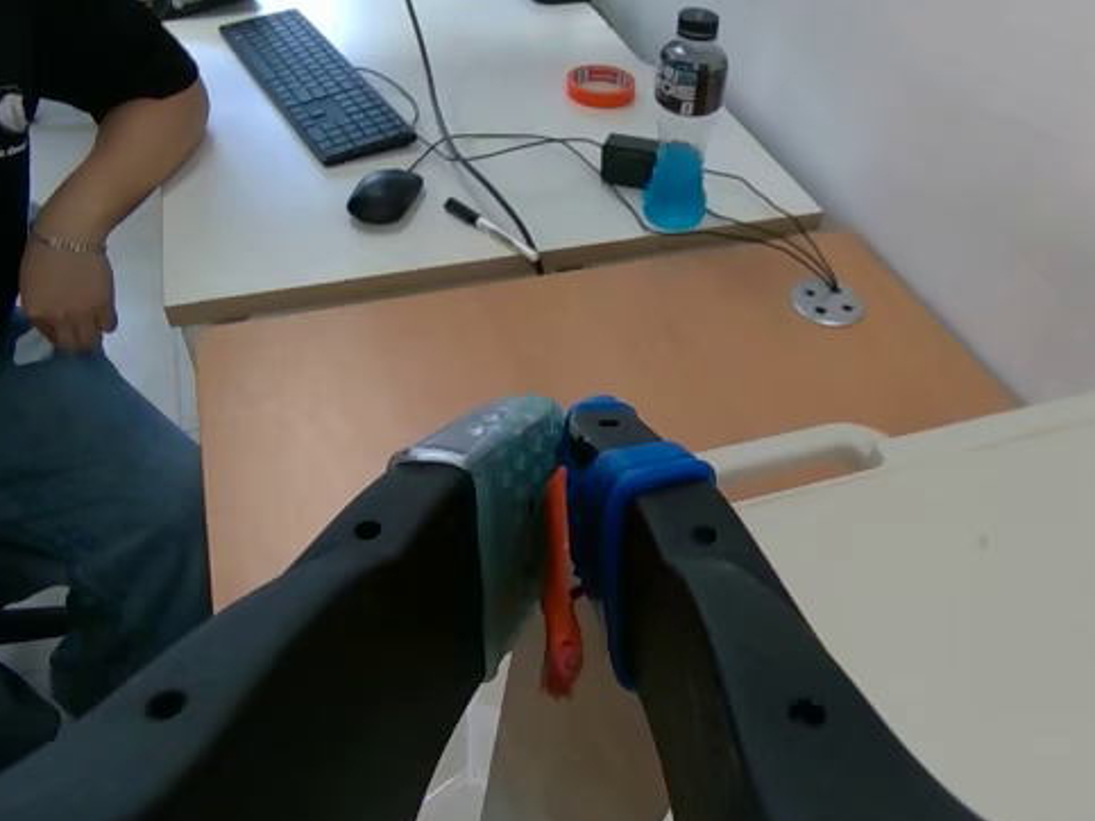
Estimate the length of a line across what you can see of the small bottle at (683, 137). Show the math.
True size ≈ 22.4 cm
Edge pixels: (669, 230), (702, 11)
Size in pixels = sqrt((702 - 669)^2 + (230 - 11)^2) = 221 px
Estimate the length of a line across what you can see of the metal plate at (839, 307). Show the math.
True size ≈ 7.0 cm
Edge pixels: (795, 294), (861, 316)
Size in pixels = sqrt((861 - 795)^2 + (316 - 294)^2) = 70 px
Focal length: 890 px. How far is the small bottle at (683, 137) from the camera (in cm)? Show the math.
Distance = focal length * true size / size in pixels = 890 * 22.4 / 221 = 90.2 cm
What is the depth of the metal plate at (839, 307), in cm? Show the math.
Distance = focal length * true size / size in pixels = 890 * 7.0 / 70 = 89.0 cm
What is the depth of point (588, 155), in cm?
104.1
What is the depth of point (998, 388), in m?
0.839
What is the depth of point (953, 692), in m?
0.361
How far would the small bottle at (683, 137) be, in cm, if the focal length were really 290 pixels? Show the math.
Distance = focal length * true size / size in pixels = 290 * 22.4 / 221 = 29.4 cm
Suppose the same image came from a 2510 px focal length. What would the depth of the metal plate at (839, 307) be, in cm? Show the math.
Distance = focal length * true size / size in pixels = 2510 * 7.0 / 70 = 251.0 cm
